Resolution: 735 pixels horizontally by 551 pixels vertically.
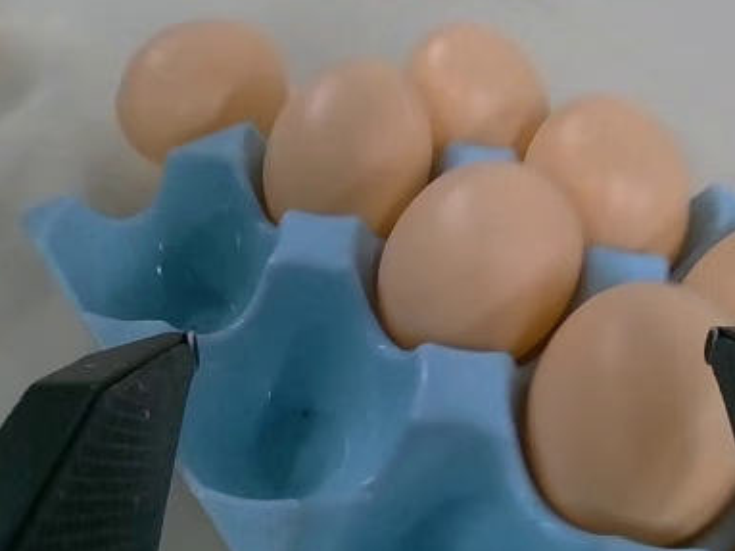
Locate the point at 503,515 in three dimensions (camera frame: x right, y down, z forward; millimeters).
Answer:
(25, 44, 137)

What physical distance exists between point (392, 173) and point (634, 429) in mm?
89

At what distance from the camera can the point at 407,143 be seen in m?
0.20

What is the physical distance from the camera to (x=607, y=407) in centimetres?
14.2

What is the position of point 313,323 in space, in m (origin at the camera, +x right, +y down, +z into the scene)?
(-0.012, 0.011, 0.172)

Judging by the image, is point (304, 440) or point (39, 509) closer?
point (39, 509)

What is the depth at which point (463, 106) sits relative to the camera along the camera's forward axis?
21.2cm

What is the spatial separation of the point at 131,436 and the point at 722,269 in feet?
0.46

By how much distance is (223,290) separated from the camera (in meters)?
0.20

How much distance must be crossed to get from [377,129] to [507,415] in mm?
85

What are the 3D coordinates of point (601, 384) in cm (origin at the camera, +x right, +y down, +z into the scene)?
(4.5, 2.1, 14.4)

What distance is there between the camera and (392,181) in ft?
0.64

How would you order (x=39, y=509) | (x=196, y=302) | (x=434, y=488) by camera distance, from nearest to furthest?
(x=39, y=509)
(x=434, y=488)
(x=196, y=302)

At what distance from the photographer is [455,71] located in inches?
8.53

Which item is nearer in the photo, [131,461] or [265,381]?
[131,461]

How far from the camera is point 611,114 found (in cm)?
19.7

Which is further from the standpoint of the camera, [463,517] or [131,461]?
[463,517]

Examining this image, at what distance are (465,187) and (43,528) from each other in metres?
0.13

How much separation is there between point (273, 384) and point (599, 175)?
0.10m

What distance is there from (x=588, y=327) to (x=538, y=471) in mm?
30

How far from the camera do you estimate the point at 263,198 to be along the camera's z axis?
0.21m

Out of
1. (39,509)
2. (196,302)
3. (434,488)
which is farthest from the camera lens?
(196,302)

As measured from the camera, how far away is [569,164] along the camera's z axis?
0.19m
